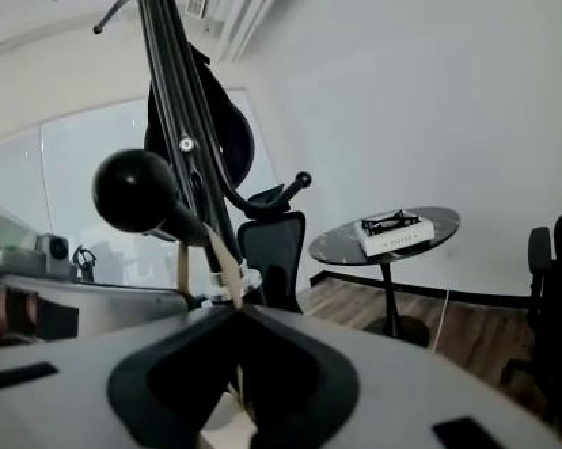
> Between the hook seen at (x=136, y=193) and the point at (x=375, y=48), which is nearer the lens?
The hook seen at (x=136, y=193).
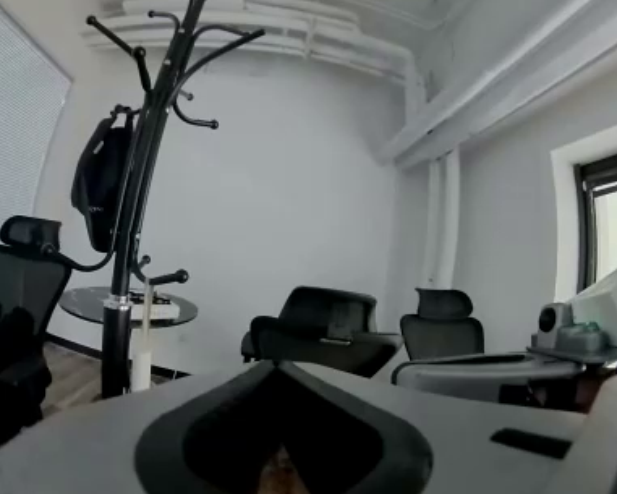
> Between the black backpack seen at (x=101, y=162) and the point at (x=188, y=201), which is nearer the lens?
The black backpack seen at (x=101, y=162).
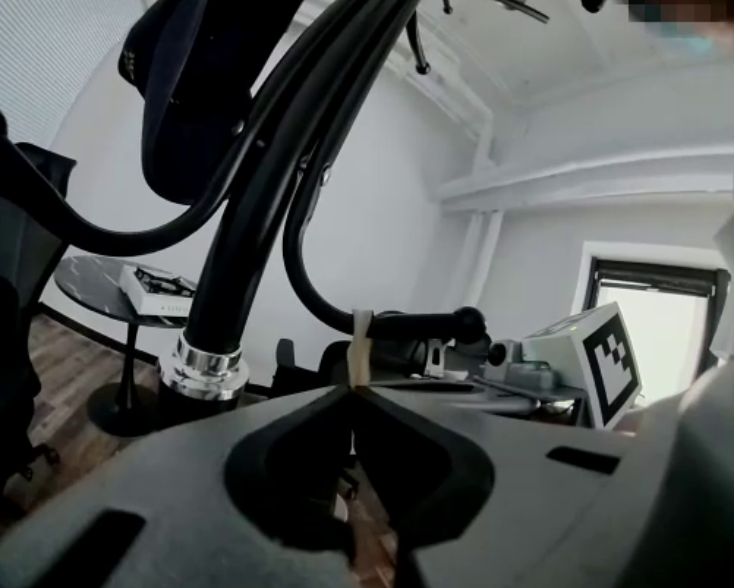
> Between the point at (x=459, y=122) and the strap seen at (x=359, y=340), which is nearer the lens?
The strap seen at (x=359, y=340).
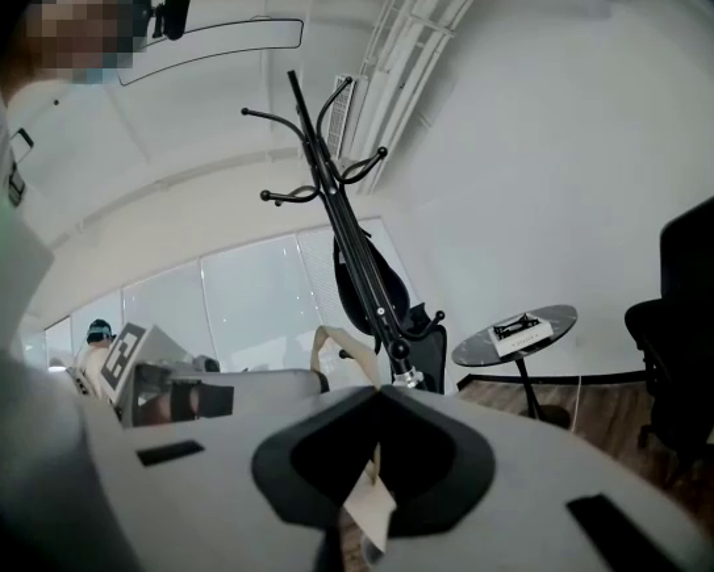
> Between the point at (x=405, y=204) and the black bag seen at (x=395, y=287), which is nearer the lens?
The black bag seen at (x=395, y=287).
